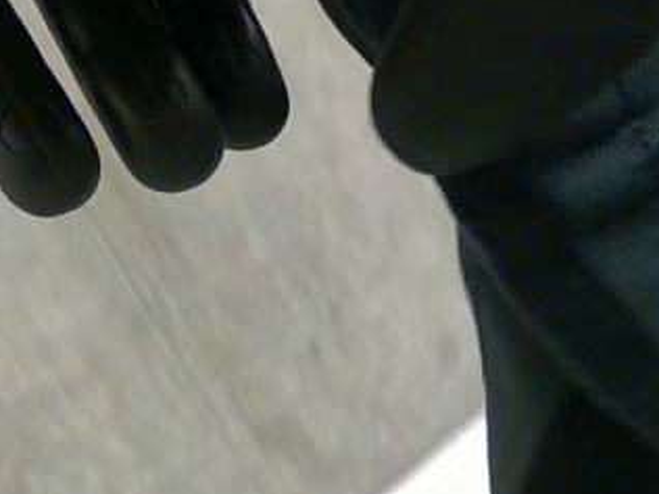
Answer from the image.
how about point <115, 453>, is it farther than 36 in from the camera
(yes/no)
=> No
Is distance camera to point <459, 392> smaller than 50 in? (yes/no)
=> Yes
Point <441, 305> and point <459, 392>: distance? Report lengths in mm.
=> Roughly 86 mm
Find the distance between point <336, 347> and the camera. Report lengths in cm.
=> Roughly 75.7 cm
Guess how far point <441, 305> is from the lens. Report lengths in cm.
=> Roughly 80.4 cm
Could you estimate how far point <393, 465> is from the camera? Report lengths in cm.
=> Roughly 77.2 cm
